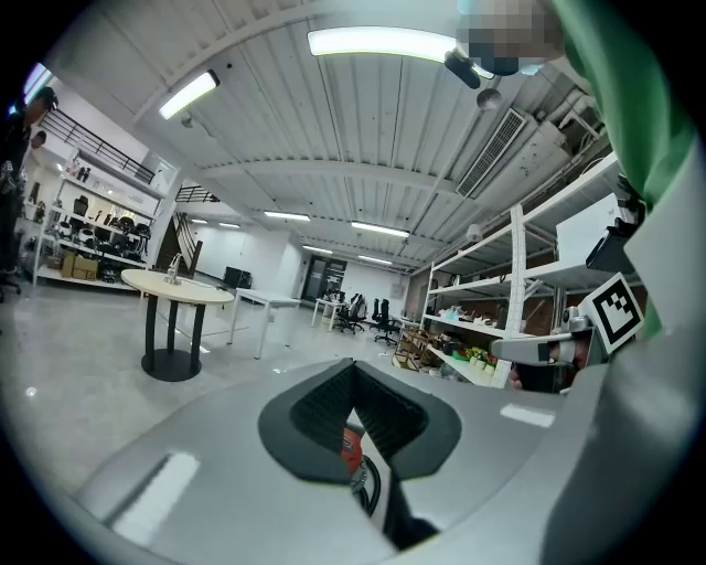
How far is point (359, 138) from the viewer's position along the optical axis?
5.657 ft

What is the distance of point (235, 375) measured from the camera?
51.01 inches

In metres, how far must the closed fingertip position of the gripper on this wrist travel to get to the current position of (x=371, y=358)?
3.245

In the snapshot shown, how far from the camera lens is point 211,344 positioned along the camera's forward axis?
1633 mm

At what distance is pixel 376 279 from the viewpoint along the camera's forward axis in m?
5.531

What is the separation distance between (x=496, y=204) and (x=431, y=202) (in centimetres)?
115.5

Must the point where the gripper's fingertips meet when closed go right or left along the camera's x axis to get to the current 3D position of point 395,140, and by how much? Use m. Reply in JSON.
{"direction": "right", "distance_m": 0.490}

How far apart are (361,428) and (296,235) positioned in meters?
5.623

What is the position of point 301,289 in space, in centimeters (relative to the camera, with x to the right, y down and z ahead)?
(-174.7, 30.0, 545.0)

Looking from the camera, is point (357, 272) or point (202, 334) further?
point (357, 272)

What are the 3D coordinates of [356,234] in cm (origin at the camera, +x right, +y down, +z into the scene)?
(8.8, -136.8, 482.9)

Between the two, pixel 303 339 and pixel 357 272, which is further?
pixel 357 272

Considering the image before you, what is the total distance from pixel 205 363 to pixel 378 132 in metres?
3.155

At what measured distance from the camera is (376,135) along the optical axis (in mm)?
1622

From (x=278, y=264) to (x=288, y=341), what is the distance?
3.168m

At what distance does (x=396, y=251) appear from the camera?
5351 mm

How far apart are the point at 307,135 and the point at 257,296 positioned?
2215 mm

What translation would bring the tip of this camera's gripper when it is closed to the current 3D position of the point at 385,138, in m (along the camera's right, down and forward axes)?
(0.374, -1.773, 1.531)

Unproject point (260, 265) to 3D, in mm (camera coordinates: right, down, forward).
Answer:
(-3019, -499, 5015)

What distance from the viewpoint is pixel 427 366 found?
2.304m

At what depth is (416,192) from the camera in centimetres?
250.2

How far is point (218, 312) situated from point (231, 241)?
3.360 meters

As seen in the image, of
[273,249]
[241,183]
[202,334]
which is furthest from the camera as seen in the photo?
[273,249]

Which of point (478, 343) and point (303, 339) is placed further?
point (303, 339)

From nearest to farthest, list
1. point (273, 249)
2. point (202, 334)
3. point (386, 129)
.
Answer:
point (386, 129) < point (202, 334) < point (273, 249)

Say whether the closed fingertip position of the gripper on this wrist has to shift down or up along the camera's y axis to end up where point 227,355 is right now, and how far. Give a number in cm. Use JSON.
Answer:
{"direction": "down", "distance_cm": 82.0}

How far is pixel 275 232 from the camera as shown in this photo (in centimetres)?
502.1
